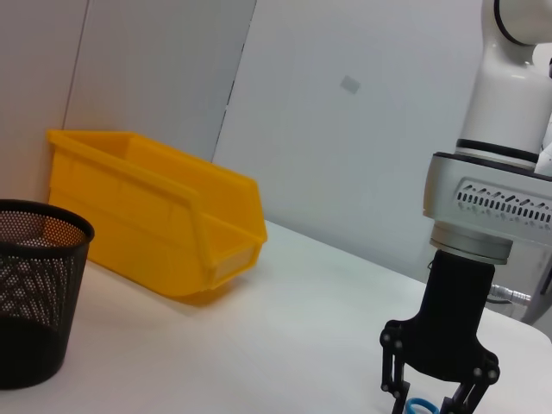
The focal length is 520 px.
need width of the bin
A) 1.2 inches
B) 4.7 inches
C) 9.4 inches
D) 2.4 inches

C

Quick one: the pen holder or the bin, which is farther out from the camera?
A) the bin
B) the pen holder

A

